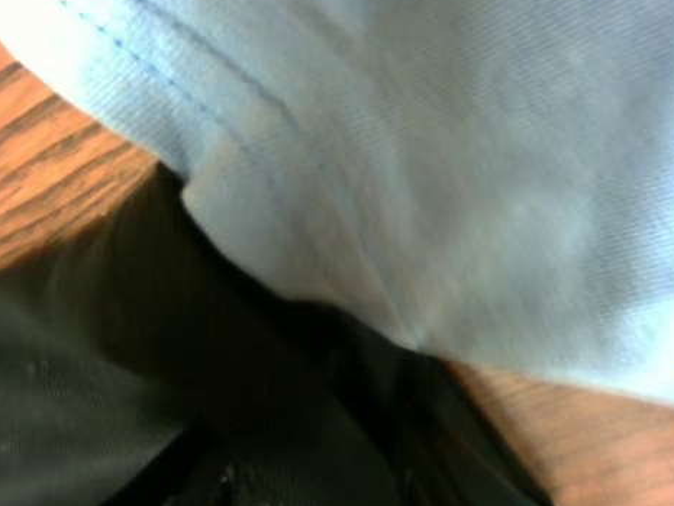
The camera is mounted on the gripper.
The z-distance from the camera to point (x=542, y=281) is 0.08 meters.
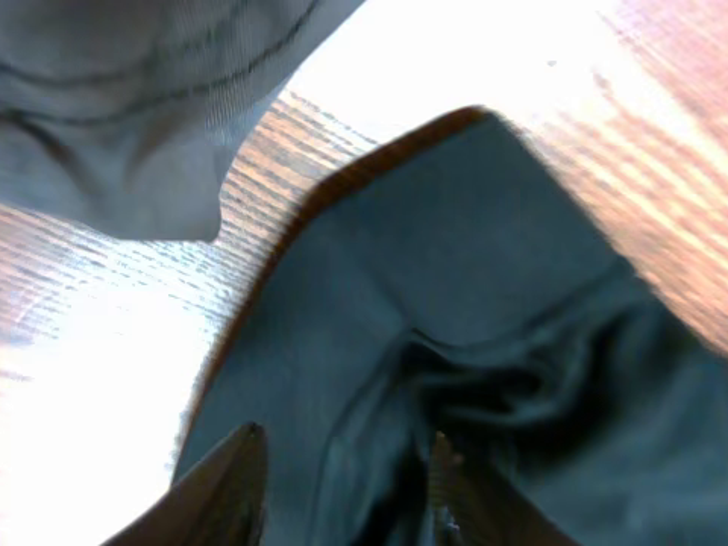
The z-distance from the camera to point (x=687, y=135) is 0.16 meters.
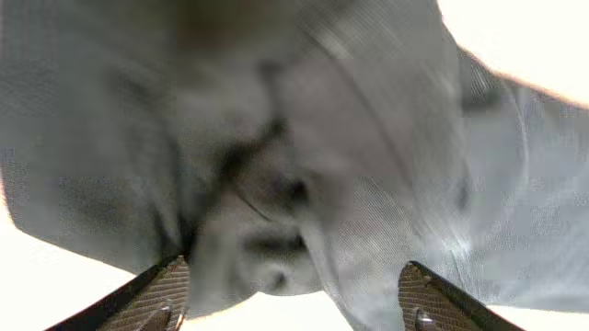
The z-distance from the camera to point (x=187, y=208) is 0.16 meters.
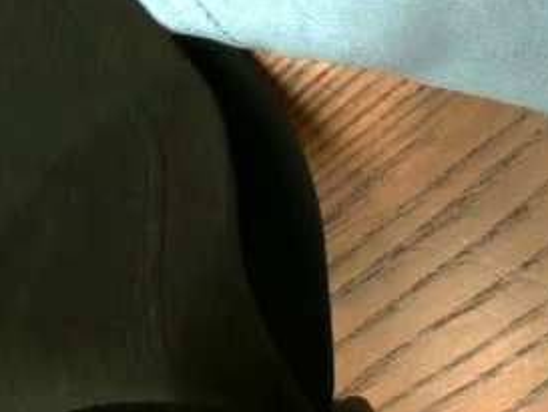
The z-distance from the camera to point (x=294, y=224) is 0.15 meters.
